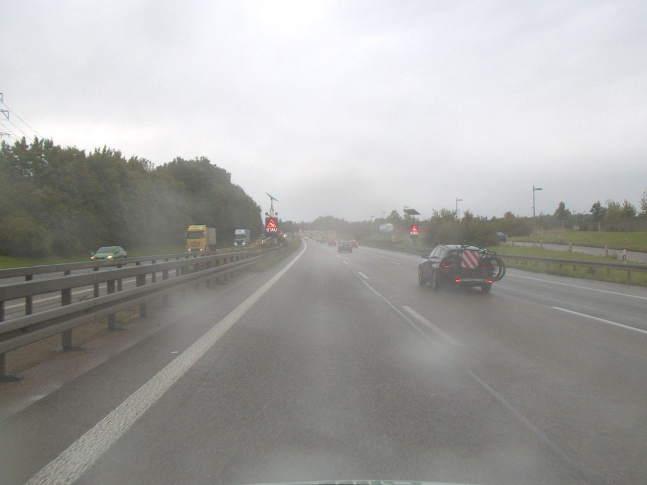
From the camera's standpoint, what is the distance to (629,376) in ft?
25.0

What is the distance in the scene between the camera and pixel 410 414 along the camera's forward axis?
19.3ft

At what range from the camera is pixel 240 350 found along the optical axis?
30.5ft

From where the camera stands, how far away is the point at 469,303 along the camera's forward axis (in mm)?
16512

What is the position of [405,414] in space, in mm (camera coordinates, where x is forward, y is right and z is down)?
(5889, 739, 1475)

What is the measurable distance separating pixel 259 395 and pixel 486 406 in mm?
2243

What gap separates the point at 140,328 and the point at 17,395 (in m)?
4.78

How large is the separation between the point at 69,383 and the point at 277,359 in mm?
2546

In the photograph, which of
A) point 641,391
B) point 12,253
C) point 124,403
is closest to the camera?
point 124,403

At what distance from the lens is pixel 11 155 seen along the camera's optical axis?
75540 millimetres

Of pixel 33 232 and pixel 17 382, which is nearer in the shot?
pixel 17 382

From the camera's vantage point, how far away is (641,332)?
11.3m

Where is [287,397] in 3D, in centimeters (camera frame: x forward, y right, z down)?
(649, -36, 147)

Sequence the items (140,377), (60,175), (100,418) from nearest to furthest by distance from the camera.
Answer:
(100,418) < (140,377) < (60,175)

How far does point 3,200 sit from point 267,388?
206 feet

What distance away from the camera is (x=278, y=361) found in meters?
8.47

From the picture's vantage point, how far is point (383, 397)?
6.46m

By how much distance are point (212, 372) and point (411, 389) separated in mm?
2360

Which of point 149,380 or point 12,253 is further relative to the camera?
point 12,253

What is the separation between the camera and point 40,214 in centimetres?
7031

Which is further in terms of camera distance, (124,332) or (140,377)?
(124,332)

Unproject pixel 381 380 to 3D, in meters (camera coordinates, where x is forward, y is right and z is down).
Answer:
(7.38, 0.66, 1.49)

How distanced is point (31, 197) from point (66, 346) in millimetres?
69184
